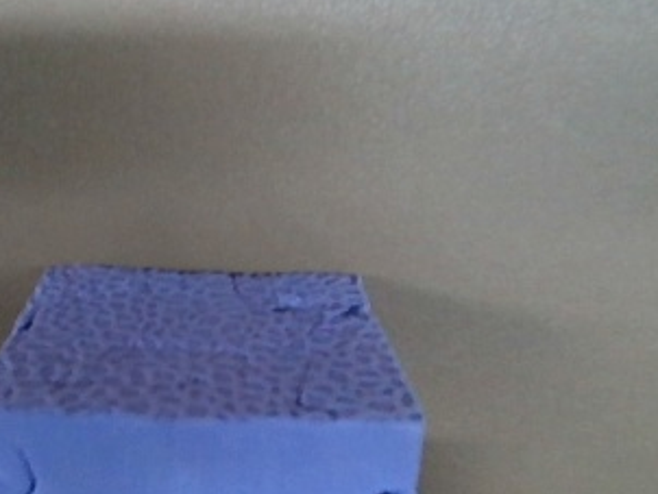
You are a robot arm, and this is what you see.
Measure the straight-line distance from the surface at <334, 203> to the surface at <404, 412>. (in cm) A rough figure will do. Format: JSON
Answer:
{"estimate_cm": 6}
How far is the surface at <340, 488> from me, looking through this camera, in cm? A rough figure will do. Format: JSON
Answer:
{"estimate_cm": 11}
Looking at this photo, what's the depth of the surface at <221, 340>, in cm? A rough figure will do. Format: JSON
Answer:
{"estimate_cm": 13}
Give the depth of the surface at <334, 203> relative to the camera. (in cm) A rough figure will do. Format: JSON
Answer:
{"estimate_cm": 16}
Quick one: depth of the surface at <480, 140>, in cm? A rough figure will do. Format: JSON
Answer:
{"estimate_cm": 16}
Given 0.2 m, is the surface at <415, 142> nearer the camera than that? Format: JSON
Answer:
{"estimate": true}
